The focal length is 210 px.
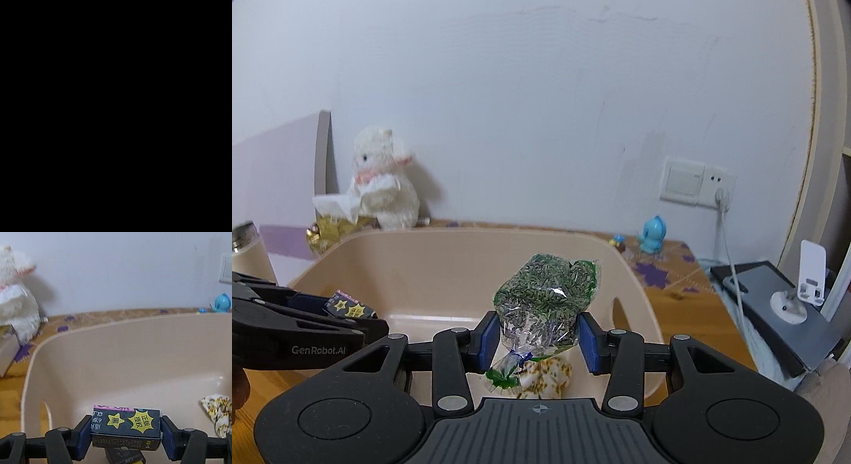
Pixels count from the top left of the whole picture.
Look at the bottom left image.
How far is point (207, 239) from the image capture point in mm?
483

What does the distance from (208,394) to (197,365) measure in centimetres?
4.9

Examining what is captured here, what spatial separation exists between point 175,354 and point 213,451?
21.7 centimetres

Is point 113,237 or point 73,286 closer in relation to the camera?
point 113,237

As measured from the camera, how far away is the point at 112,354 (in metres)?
0.267

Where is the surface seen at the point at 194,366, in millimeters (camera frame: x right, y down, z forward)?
(124, 29, 314)

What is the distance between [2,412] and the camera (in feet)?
0.947

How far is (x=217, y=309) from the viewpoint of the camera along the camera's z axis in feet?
1.734

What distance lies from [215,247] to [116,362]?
0.472 m

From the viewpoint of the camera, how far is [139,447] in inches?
5.12

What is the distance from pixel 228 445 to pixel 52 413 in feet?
0.603

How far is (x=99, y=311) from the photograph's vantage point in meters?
0.578

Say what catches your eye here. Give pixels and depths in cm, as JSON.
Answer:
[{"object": "dark box", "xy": [126, 424], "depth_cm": 13.2}, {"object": "beige bin", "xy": [183, 333], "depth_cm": 27.8}]

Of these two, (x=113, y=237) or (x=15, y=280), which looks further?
(x=113, y=237)

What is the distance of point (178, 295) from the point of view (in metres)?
0.576

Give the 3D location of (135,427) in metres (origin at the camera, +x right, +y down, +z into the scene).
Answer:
(0.013, 0.053, 0.131)

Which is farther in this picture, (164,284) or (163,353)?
(164,284)

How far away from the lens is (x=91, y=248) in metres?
0.478
